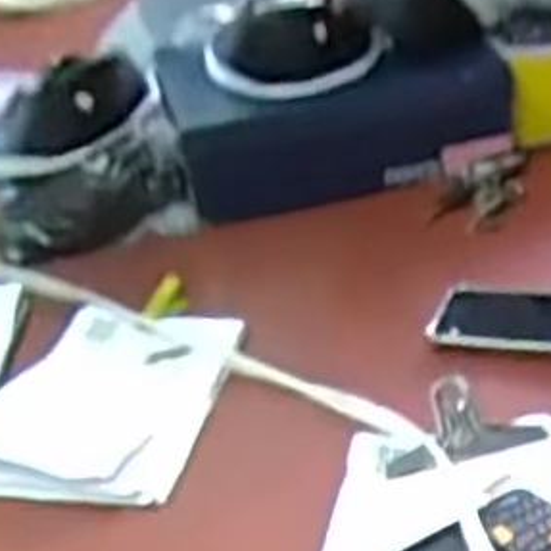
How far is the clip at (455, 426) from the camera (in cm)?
86.7
